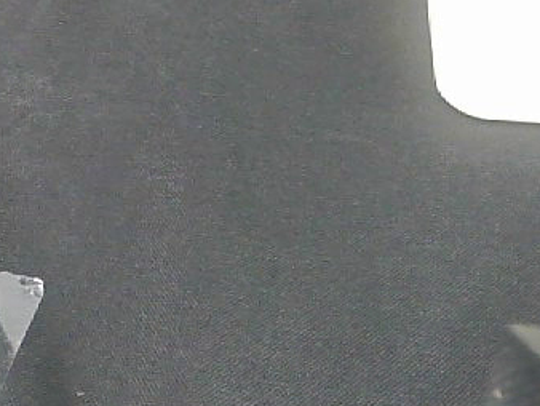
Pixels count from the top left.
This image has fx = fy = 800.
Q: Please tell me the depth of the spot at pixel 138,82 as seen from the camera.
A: ~509 mm.
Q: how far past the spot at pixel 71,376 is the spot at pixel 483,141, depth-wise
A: ~100 mm.
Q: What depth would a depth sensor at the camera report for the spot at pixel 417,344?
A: ~403 mm.
